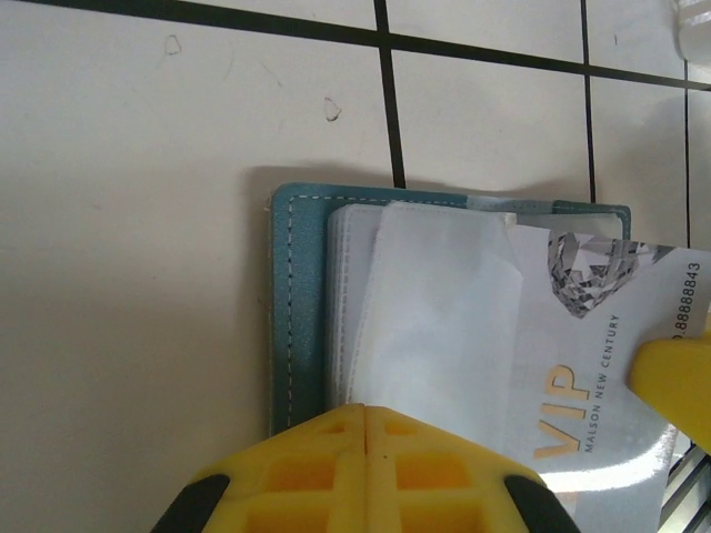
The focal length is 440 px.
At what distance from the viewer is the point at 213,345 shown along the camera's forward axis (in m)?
0.087

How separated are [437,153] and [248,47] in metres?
0.056

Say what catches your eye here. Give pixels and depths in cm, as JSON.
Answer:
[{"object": "silver card", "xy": [601, 366], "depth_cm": 12.0}]

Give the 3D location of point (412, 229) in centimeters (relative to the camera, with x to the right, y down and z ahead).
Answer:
(1.3, -0.9, 9.8)

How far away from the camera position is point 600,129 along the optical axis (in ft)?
0.566

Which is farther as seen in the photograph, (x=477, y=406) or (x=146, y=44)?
(x=477, y=406)

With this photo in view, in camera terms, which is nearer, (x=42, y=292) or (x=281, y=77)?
(x=42, y=292)

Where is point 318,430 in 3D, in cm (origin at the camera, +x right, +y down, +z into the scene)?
(-0.6, 2.9, 7.9)

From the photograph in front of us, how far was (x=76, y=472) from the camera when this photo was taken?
7.5cm

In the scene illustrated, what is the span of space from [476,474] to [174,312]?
59 mm

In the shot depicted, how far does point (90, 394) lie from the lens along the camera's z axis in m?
0.075

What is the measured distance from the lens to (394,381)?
0.100 meters

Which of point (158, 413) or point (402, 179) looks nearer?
point (158, 413)

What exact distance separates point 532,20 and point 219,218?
0.125 meters

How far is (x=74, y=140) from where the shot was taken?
0.072 m

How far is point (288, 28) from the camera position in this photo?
0.094 meters

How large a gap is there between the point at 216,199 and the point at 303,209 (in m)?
0.017

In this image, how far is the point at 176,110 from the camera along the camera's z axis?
0.081 m
